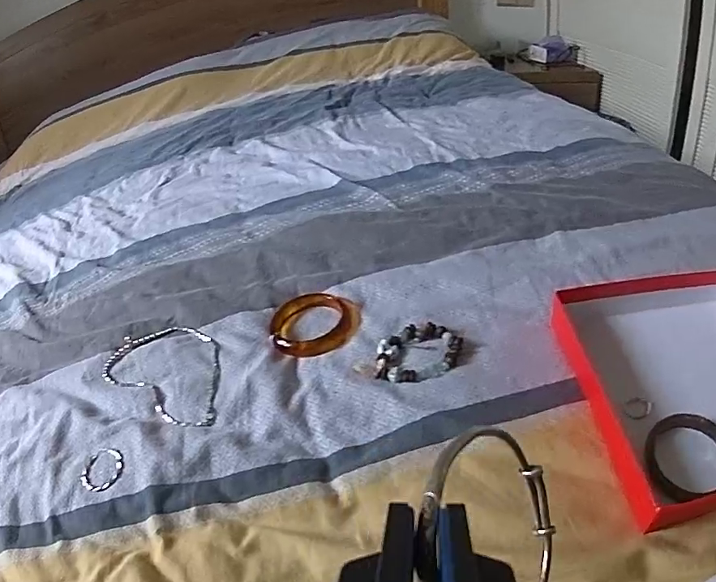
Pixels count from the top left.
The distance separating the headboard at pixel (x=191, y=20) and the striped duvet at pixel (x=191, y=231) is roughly 130.6 centimeters.
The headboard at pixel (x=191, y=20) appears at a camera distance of 153.0 centimeters.
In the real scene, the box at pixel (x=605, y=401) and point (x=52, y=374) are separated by 51.9 centimeters, point to point.
